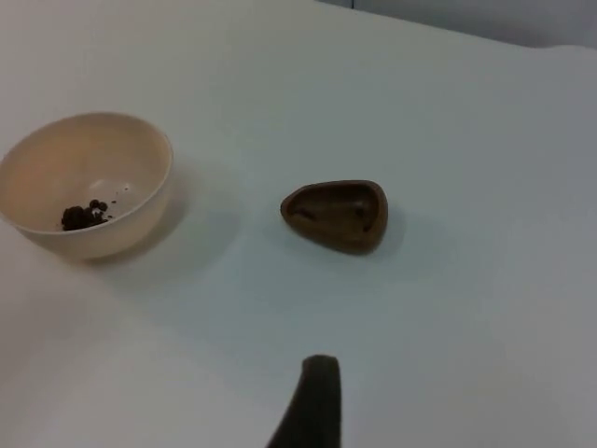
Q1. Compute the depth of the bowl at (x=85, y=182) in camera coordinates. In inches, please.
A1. 21.4 in

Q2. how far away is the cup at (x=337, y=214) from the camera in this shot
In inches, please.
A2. 20.5 in

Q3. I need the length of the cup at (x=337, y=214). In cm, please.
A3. 9.2 cm

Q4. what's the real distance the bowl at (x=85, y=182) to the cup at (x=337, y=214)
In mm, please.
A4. 241 mm

